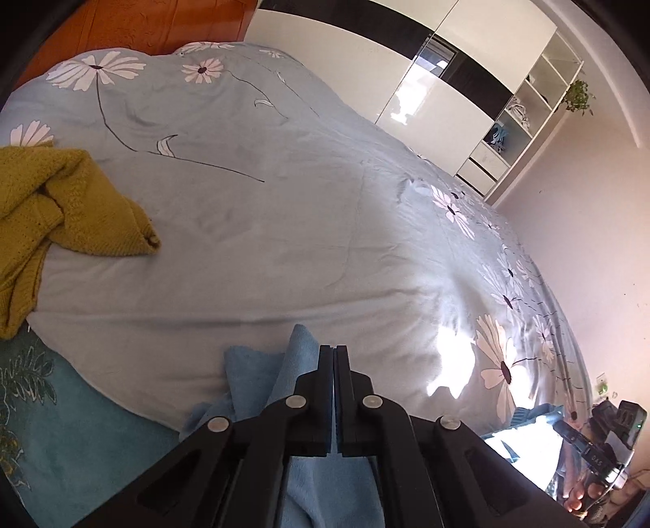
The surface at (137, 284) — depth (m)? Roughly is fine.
around 0.20m
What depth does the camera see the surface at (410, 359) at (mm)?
around 292mm
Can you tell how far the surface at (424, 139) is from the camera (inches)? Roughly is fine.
around 54in
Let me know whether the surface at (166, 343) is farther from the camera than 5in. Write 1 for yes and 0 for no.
1
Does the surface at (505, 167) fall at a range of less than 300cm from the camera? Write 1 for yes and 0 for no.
1
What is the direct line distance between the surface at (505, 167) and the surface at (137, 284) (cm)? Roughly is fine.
around 216cm
